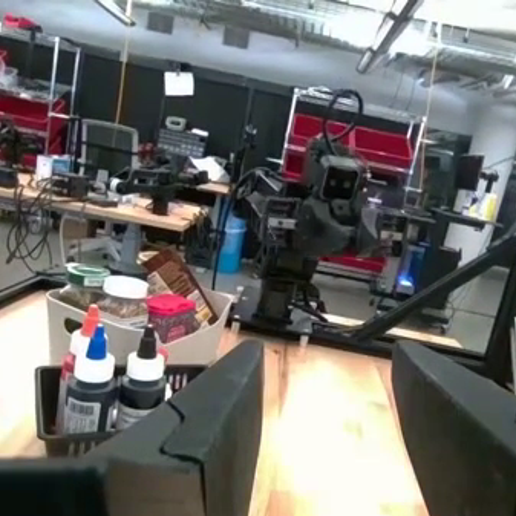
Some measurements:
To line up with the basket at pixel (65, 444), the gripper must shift left.
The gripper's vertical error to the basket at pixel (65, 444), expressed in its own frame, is 7 in down.
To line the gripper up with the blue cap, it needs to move 6 in left.
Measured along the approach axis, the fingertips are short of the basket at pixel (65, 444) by 7 in.
